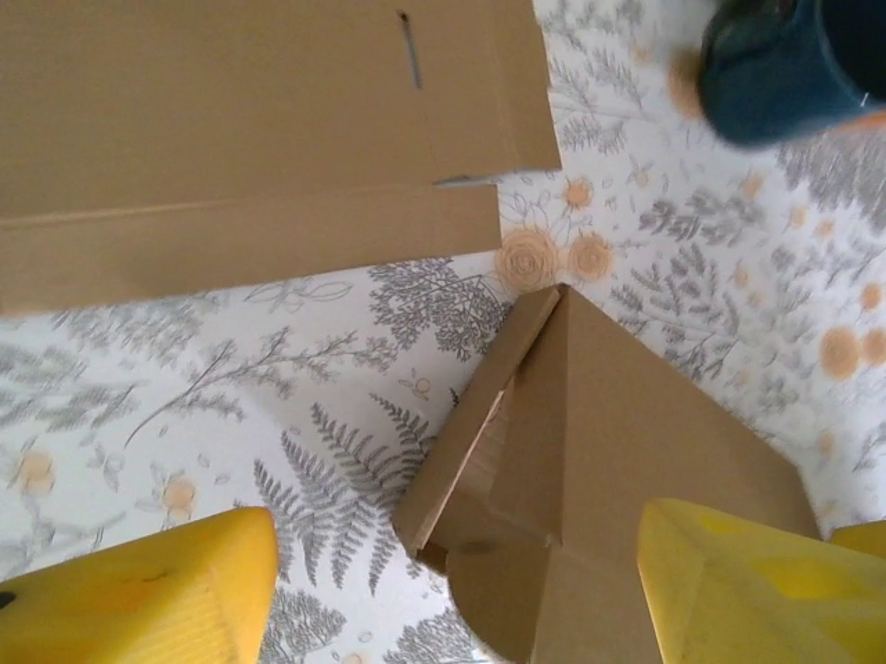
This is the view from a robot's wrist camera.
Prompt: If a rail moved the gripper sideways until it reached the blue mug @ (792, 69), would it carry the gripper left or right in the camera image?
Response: Right

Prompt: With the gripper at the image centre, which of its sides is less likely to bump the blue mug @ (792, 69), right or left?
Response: Left

